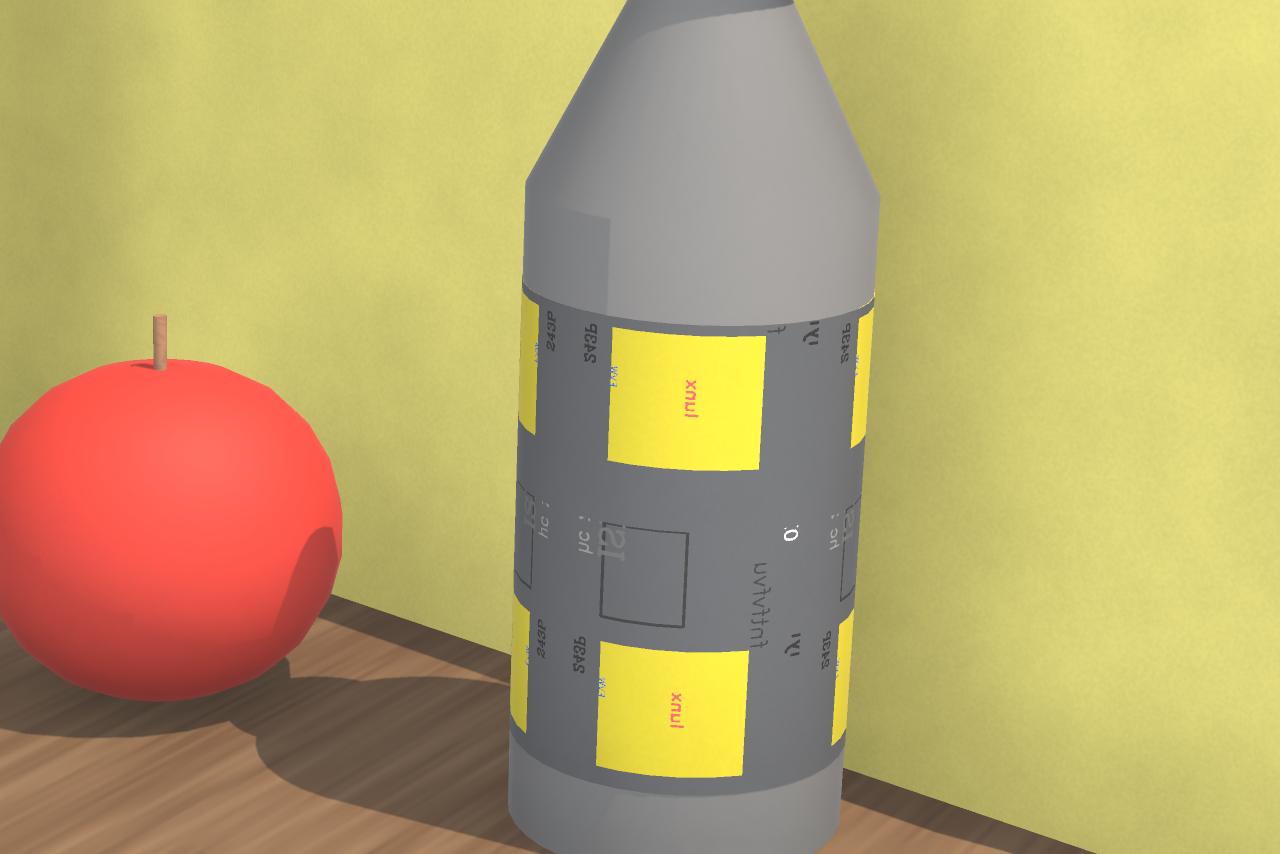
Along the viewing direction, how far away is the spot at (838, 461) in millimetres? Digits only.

441

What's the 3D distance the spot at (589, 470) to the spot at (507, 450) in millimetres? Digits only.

100

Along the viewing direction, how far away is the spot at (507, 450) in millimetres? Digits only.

533

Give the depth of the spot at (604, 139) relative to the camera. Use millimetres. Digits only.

426

